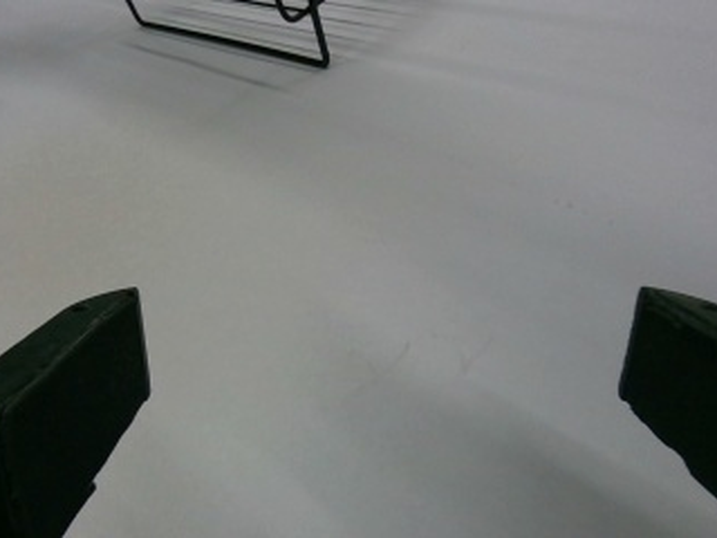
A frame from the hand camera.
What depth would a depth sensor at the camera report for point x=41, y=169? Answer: Approximately 26.1cm
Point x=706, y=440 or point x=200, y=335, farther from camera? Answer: Point x=200, y=335
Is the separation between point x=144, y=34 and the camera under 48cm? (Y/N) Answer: Y
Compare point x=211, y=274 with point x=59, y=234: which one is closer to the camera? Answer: Point x=211, y=274
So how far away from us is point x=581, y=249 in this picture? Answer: Approximately 16.5cm
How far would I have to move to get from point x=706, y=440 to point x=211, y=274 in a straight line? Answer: Approximately 15.8cm
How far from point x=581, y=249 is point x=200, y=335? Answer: Approximately 13.3cm
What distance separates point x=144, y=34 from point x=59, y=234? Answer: Approximately 21.0cm
